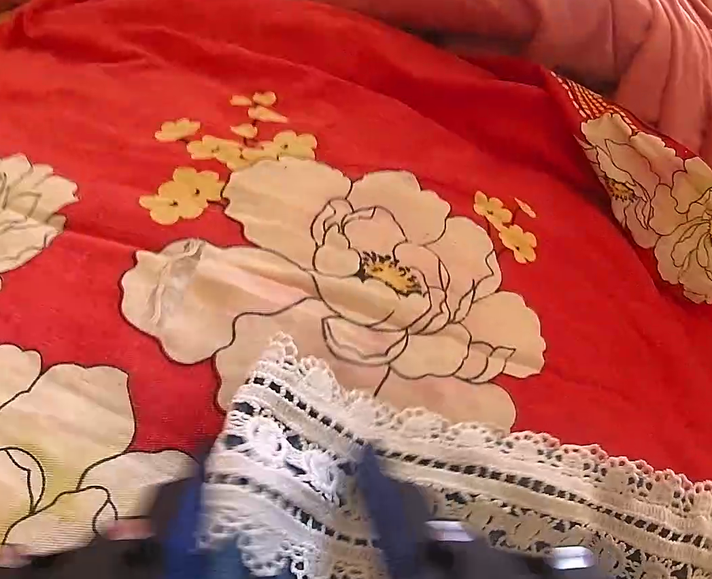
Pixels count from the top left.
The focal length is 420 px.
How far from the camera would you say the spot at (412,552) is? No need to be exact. 7 cm
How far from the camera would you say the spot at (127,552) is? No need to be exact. 6 cm
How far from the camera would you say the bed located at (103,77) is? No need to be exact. 23 cm
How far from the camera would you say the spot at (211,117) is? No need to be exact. 22 cm
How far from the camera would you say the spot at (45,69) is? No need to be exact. 22 cm
